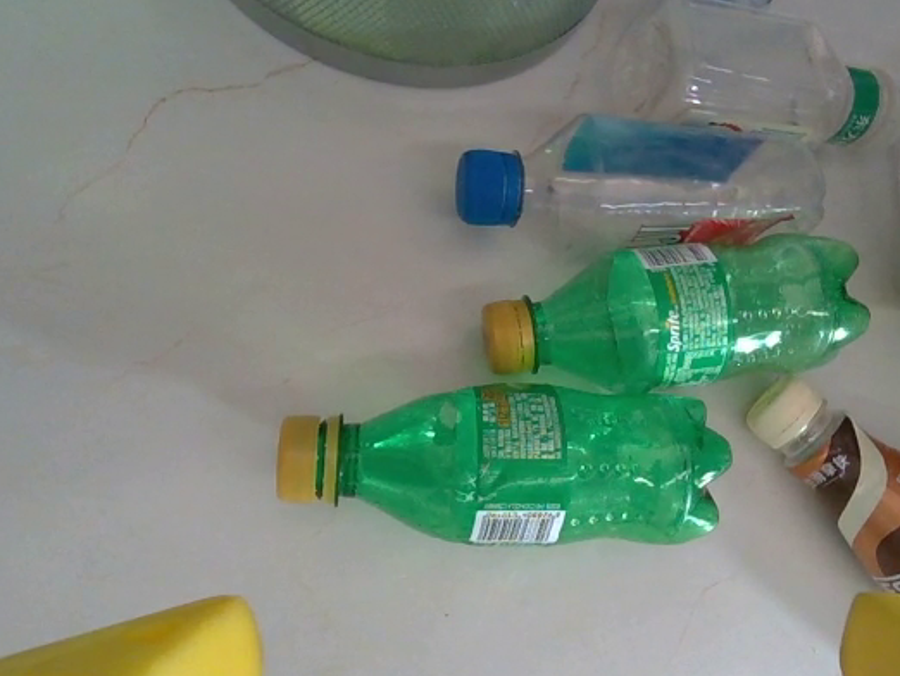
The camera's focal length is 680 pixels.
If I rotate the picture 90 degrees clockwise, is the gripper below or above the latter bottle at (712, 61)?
above
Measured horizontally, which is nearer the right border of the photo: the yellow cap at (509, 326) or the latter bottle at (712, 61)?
the latter bottle
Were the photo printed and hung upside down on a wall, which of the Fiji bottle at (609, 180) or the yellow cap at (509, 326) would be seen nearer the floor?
the Fiji bottle
